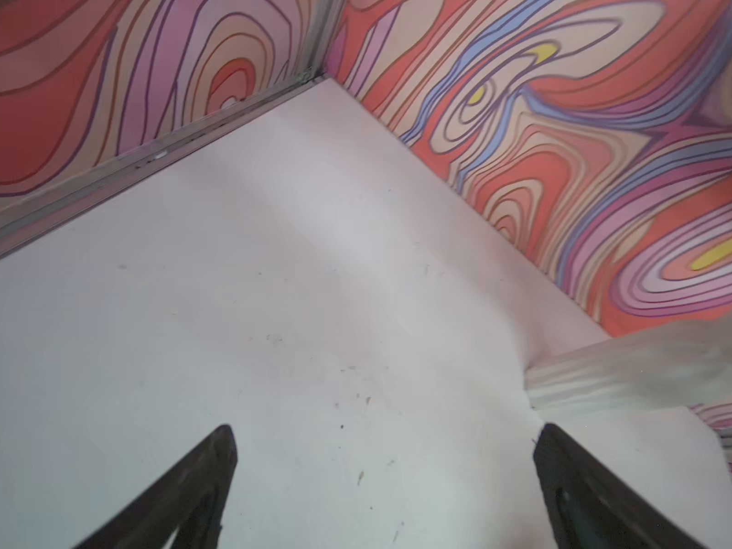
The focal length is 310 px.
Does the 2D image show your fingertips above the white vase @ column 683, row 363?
No.
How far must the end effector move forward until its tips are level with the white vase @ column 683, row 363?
0.17 metres forward.
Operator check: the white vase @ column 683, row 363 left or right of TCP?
Right, I think.
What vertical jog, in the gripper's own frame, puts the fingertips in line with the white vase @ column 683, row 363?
Move the gripper 0.13 metres down.
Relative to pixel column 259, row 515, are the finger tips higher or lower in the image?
In the image, the finger tips appear higher than pixel column 259, row 515.
